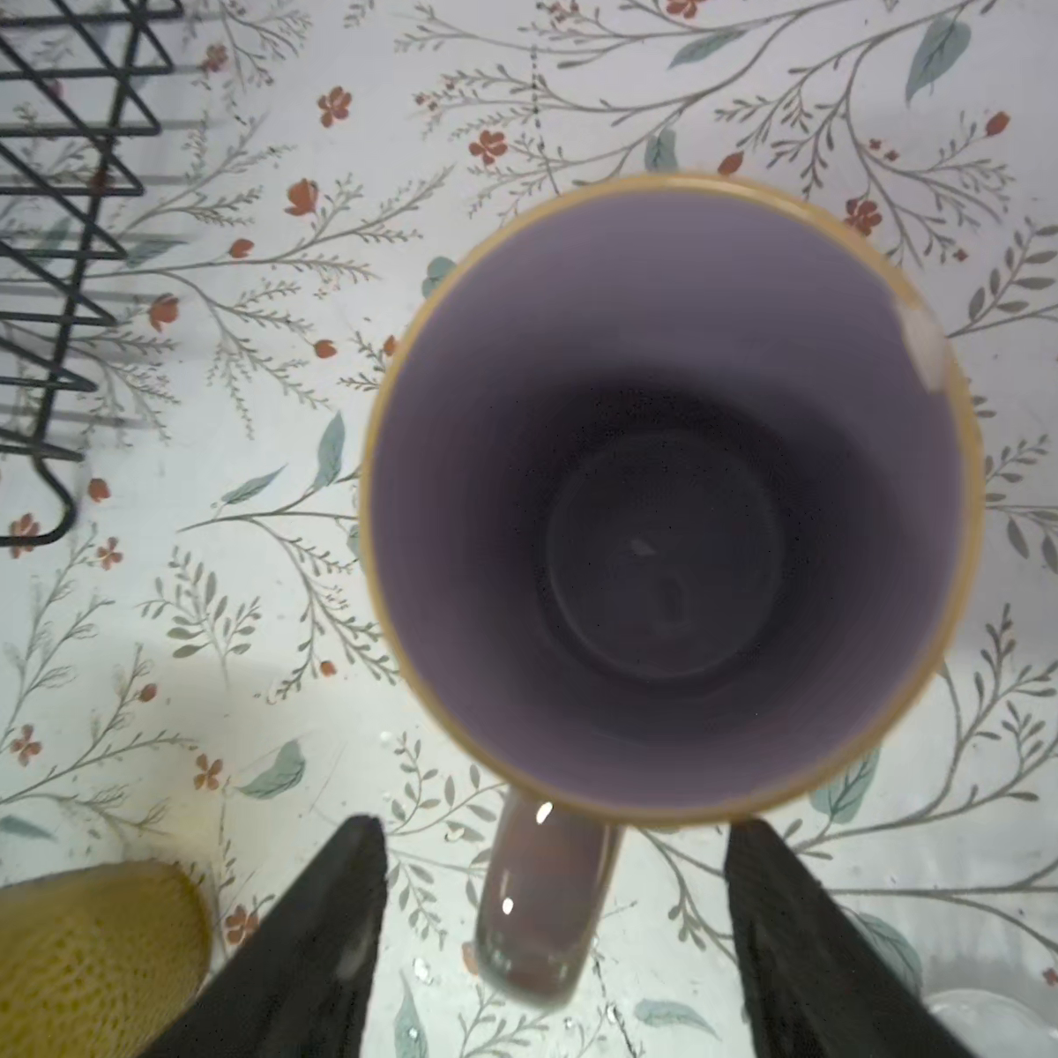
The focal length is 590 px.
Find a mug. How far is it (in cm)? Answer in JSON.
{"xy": [671, 512], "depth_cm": 18.9}
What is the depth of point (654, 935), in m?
0.179
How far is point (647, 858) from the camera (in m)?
0.183
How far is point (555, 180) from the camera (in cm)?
22.5
